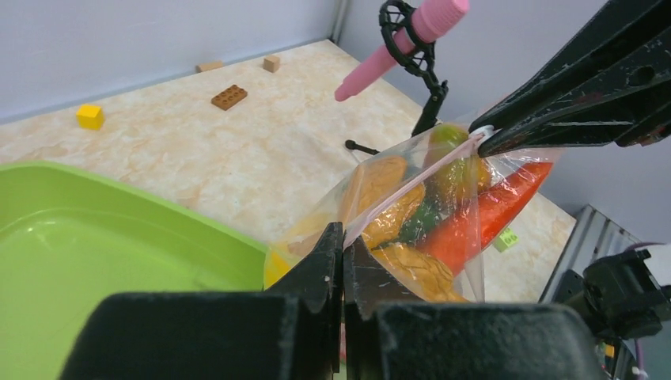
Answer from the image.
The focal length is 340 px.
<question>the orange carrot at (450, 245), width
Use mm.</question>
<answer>It measures about 26 millimetres.</answer>
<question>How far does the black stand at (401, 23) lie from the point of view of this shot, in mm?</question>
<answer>410 millimetres, roughly.</answer>
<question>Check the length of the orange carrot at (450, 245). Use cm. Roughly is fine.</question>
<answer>Roughly 9 centimetres at its longest.</answer>
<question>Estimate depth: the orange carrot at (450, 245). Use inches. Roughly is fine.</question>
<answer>9 inches, roughly.</answer>
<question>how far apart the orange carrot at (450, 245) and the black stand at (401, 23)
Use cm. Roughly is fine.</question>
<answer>That's roughly 30 centimetres.</answer>
